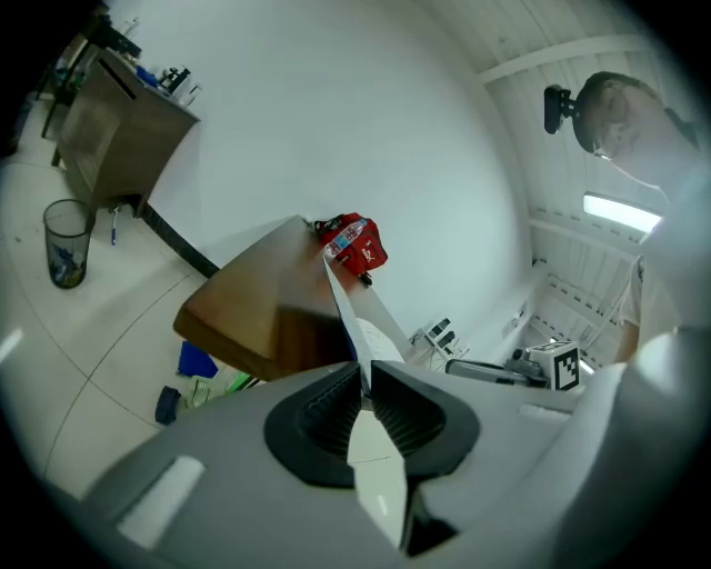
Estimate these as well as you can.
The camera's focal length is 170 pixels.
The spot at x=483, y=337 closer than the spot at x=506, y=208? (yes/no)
No
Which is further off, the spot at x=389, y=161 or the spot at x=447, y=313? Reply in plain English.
The spot at x=447, y=313 is further away.
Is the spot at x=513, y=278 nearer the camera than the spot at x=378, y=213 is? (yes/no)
No
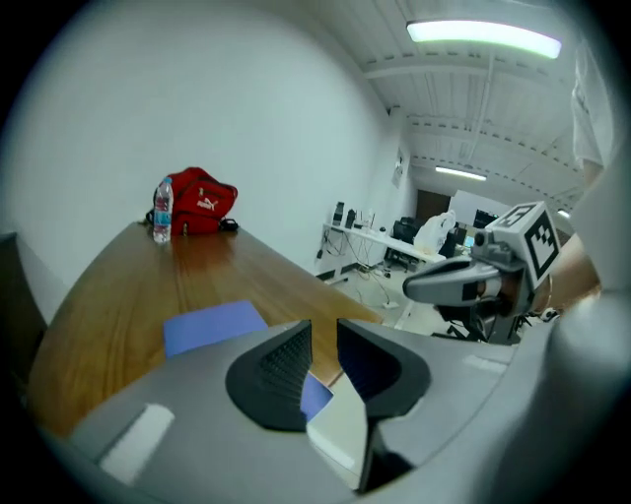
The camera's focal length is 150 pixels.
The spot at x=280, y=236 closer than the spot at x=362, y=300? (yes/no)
Yes
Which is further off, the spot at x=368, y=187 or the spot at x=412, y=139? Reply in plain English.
The spot at x=412, y=139 is further away.
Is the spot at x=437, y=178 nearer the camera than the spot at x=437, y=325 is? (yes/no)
No
